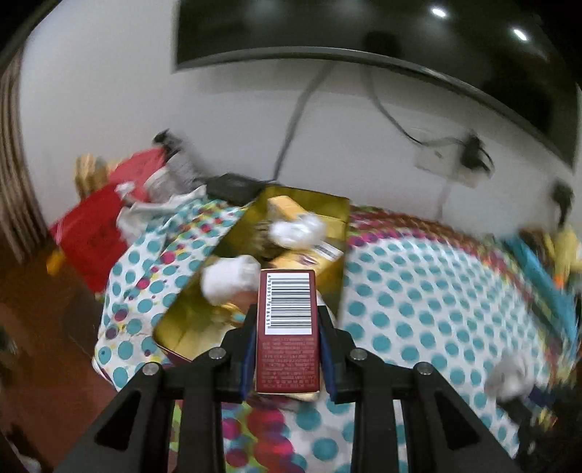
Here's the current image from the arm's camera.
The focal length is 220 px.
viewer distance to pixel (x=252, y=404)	17.0 centimeters
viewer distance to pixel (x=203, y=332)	22.4 centimeters
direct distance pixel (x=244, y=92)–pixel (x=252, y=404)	53.7 centimeters
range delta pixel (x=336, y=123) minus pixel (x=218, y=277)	16.6 centimeters
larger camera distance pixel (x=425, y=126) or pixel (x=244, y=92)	pixel (x=244, y=92)
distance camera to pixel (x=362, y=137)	39.8 centimeters
